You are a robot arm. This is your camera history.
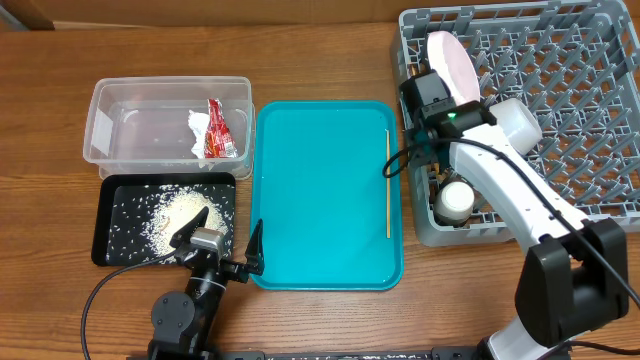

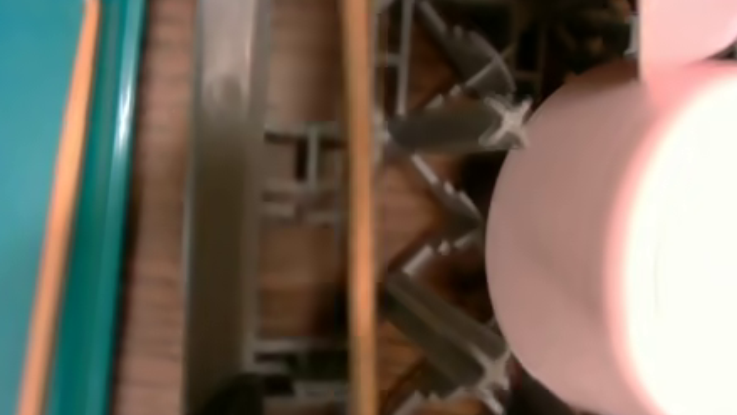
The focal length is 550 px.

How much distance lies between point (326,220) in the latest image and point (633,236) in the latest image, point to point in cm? 10.2
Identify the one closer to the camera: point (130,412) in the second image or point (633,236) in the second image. point (633,236) in the second image
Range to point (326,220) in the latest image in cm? 19.0
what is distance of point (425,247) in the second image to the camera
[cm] 19.7
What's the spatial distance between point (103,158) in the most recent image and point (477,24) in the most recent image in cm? 12.9
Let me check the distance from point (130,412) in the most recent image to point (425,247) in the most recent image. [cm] 11.4
